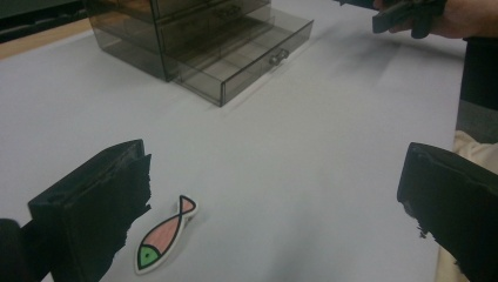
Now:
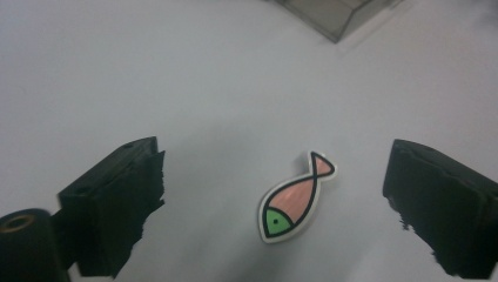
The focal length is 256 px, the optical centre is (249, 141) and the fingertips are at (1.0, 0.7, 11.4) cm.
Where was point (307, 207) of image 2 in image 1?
[172, 239]
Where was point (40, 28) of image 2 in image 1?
out of view
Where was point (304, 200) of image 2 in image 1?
[170, 234]
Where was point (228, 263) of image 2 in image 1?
out of view
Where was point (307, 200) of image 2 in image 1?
[172, 233]
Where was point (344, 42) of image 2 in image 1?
[228, 105]
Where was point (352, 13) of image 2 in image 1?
[222, 85]
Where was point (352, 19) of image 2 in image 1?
[225, 89]
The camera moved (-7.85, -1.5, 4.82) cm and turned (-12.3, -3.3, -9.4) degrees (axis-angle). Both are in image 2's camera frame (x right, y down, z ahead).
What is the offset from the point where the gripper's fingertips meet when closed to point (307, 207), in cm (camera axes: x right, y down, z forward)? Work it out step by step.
In image 1: (172, 239)
Lens distortion: small
With the camera's turn undone = (172, 239) rotated by (12.3, 3.3, 9.4) degrees = (182, 168)
Disparity in x = 182 − 307 = -125 px
Pixels from centre = 182 − 249 = -67 px
Depth = (focal length × move right − pixels from centre × move ahead) / disparity = (256 × (-7.85) − (-67) × 4.82) / (-125) = (-2009.6 − (-322.94)) / (-125) = -1686.66 / (-125) = 13.5 cm
Right of the camera = (x − centre x) × depth / focal length = (307 − 249) × 13.5 / 256 = 3.1 cm
Down from the camera = (y − centre y) × depth / focal length = (207 − 141) × 13.5 / 256 = 3.5 cm
From the fingertips = (right, down, depth) − fingertips = (3.1, 3.5, 13.5) − (1.0, 0.7, 11.4) = (2.1, 2.8, 2.1) cm
Between the fingers? no
